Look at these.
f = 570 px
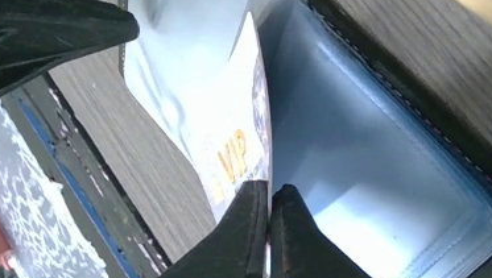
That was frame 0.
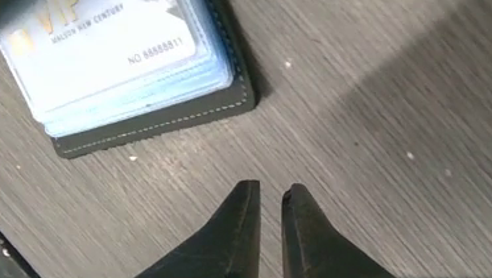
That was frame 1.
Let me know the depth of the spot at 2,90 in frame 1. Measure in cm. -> 25.3 cm.
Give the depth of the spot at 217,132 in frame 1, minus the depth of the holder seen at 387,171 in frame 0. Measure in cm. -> 6.6 cm.
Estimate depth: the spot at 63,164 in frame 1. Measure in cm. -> 25.4 cm.
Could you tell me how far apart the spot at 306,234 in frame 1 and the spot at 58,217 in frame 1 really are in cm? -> 20.2 cm.
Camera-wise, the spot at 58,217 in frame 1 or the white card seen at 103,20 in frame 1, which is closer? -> The white card seen at 103,20 in frame 1.
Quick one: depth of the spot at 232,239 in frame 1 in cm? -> 10.2 cm.
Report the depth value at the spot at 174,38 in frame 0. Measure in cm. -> 18.4 cm.
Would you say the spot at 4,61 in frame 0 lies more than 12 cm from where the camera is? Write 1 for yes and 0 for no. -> 1
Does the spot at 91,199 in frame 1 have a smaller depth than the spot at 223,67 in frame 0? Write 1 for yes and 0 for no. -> 0
